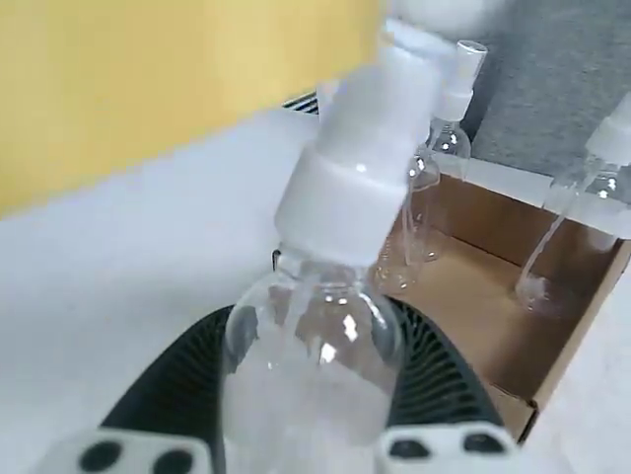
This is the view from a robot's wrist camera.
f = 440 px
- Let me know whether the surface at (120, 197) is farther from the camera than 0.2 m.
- yes
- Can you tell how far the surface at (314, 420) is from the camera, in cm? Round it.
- The surface at (314, 420) sits about 10 cm away.
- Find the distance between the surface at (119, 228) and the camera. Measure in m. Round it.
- Depth: 0.34 m.
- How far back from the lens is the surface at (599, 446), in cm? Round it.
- About 22 cm from the camera.
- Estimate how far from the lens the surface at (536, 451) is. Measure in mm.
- 219 mm, roughly.
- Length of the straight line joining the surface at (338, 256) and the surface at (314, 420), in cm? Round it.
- About 4 cm, straight-line.
